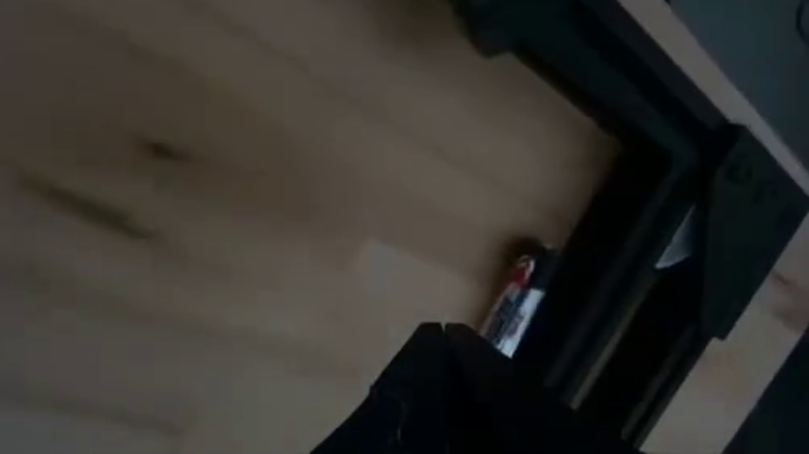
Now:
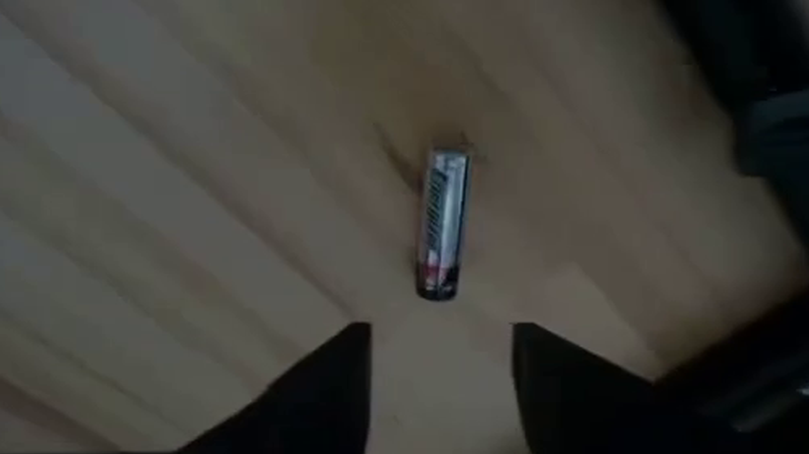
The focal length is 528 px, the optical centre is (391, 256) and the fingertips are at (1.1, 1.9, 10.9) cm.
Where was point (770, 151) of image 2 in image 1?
[503, 11]
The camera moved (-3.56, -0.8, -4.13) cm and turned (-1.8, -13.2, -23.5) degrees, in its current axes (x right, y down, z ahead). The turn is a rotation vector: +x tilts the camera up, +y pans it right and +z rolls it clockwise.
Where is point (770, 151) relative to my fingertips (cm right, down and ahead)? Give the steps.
Same point in image 1: (503, 11)
Lens distortion: small
With the camera's turn undone = (503, 11) rotated by (1.8, 13.2, 23.5) degrees = (746, 64)
Shift in y = 64 - 151 = -87 px
Pixels from centre = 64 - 256 = -192 px
Depth = (focal length × move down - pixels from centre × move ahead) / shift = (528 × (-0.8) - (-192) × (-4.13)) / (-87) = (-422.4 - 792.96) / (-87) = -1215.36 / (-87) = 14.0 cm
Right of the camera ≈ 10.2 cm
Down from the camera ≈ -2.8 cm
Offset = (right, down, depth) - fingertips = (10.2, -2.8, 14.0) - (1.1, 1.9, 10.9) = (9.1, -4.7, 3.1) cm
Would the fingertips close on that exact spot? no
